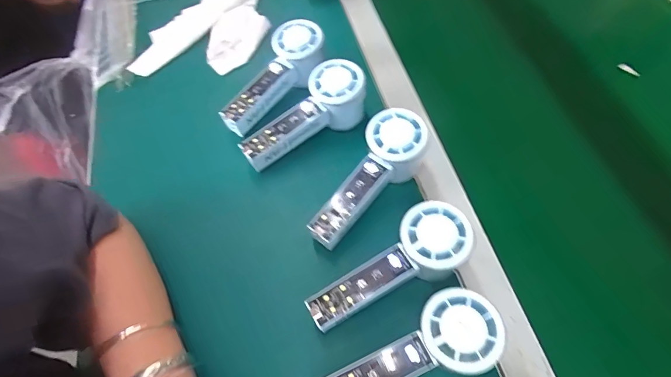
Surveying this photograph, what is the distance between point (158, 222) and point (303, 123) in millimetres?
226

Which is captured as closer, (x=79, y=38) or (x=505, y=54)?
(x=79, y=38)

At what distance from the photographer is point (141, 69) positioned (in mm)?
505

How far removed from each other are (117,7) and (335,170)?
16.43 inches

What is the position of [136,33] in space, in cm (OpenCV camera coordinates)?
(-28.1, -21.9, 54.0)

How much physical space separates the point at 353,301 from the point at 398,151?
143mm

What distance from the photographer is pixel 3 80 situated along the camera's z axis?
654 mm

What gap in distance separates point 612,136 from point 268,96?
3.507ft

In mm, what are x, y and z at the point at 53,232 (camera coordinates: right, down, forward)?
(-186, 29, 249)

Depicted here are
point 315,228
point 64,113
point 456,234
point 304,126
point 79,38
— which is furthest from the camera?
point 64,113

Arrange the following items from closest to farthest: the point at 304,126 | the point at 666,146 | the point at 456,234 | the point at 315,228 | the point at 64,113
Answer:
the point at 456,234 → the point at 315,228 → the point at 304,126 → the point at 64,113 → the point at 666,146

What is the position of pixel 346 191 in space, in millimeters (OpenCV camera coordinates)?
(11, 3, 368)

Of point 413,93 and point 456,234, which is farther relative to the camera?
point 413,93

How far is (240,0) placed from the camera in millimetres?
549

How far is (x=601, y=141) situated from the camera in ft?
3.671

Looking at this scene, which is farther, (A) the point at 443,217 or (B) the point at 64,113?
(B) the point at 64,113

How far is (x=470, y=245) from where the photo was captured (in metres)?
0.314

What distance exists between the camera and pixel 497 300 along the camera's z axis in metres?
0.358

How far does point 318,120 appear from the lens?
422mm

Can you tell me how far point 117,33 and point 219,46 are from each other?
0.515 ft

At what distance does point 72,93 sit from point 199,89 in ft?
1.239

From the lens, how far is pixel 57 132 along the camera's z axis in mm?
755

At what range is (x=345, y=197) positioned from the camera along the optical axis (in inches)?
14.34
